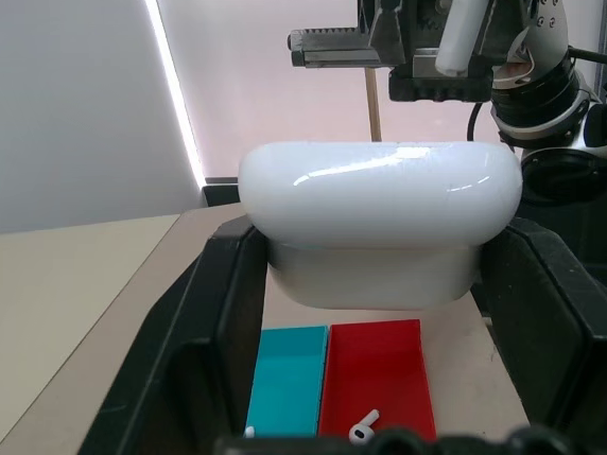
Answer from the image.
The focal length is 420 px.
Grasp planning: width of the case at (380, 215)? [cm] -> 4.8
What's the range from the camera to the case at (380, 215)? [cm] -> 7.6
